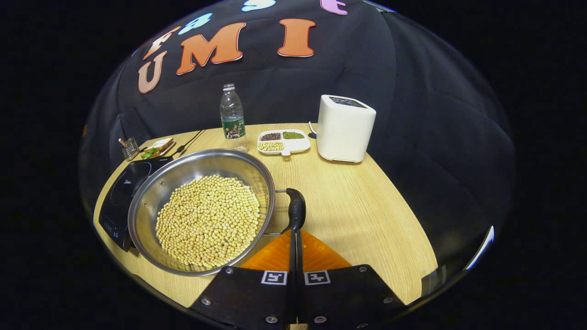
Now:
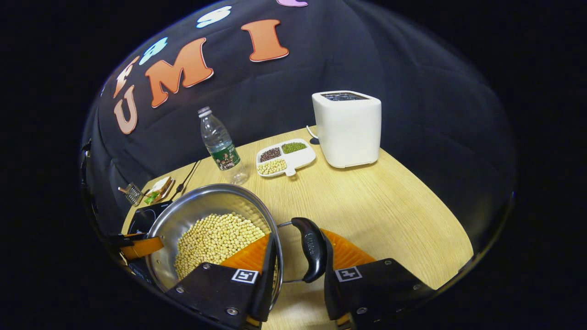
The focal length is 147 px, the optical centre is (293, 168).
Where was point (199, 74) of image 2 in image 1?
[229, 54]
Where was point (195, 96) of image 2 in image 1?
[218, 73]
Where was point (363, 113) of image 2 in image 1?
[360, 120]
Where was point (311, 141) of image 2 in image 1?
[309, 134]
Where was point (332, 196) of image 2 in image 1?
[315, 179]
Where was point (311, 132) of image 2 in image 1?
[311, 127]
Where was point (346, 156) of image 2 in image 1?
[335, 152]
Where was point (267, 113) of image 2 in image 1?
[277, 103]
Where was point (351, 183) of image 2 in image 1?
[333, 173]
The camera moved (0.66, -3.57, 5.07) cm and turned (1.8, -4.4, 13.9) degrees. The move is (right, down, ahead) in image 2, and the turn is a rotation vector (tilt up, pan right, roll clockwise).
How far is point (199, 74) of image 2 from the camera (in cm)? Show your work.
In image 1: (229, 54)
Lens distortion: too large to triangulate
Depth ~ 37.5 cm
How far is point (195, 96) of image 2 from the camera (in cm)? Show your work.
In image 1: (218, 73)
Lens distortion: too large to triangulate
Depth ~ 43.4 cm
